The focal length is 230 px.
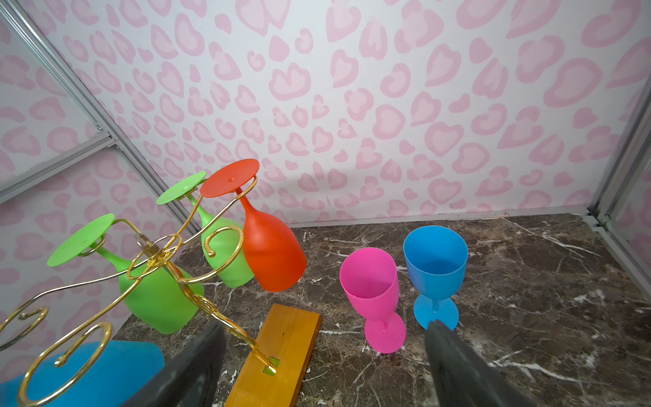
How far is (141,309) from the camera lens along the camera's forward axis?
1.029ft

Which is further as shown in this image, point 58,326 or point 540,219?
point 58,326

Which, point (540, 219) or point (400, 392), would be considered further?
point (540, 219)

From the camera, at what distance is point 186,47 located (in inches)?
20.14

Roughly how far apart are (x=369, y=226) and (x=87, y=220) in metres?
0.795

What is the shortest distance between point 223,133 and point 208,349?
0.635 metres

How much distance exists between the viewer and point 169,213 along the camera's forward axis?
0.854m

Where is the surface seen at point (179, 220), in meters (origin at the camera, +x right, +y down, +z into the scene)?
(-0.555, 0.056, 0.875)

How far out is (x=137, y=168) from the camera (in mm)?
747

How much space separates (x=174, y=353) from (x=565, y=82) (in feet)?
3.032

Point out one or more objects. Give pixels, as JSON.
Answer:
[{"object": "standing blue glass", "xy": [435, 260]}, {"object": "red glass", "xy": [273, 253]}, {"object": "pink glass", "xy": [370, 282]}, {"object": "green glasses", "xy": [158, 299]}]

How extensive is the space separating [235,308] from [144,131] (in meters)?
0.564

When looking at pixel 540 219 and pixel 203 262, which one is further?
pixel 203 262

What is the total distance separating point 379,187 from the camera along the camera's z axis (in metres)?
0.601

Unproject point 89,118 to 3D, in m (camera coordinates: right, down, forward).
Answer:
(-0.677, -0.234, 0.655)

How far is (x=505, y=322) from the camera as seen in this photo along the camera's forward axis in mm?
373

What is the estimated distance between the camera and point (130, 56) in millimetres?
554

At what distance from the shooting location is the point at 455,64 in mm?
406
